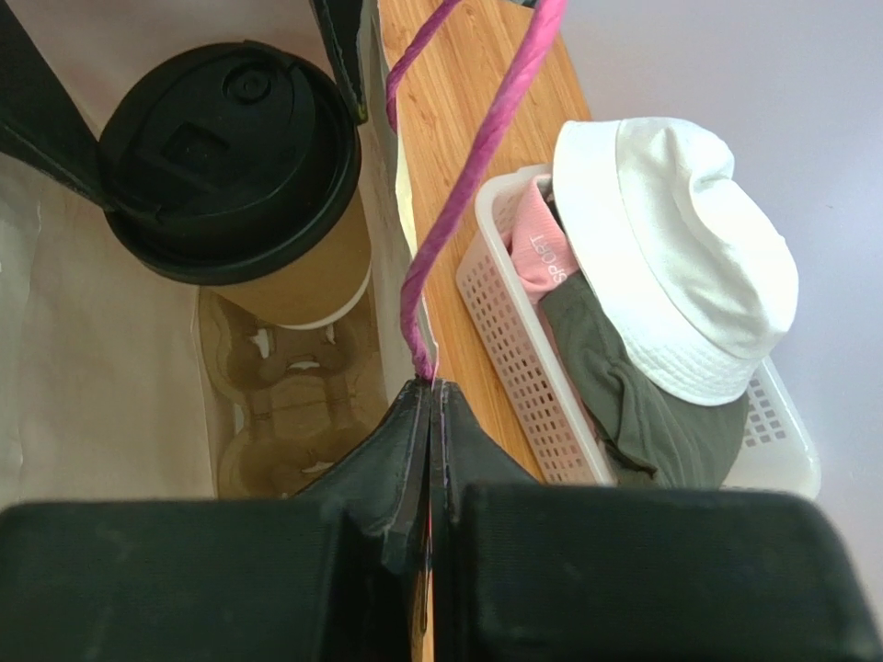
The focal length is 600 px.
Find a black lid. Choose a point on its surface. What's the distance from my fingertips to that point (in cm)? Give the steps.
Where the fingertips would meet: at (426, 397), depth ≈ 14.9 cm
Black lid: at (229, 139), depth ≈ 18.1 cm
Forward = object depth - fingertip depth = 18.1 - 14.9 = 3.2 cm
Right of the fingertips ≈ -6.0 cm
Down from the fingertips ≈ -7.5 cm
Distance = √(forward² + right² + down²) = √(3.2² + (-6.0)² + (-7.5)²) = 10.1 cm
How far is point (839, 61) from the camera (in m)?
0.511
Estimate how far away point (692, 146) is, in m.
0.413
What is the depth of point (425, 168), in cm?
56.7
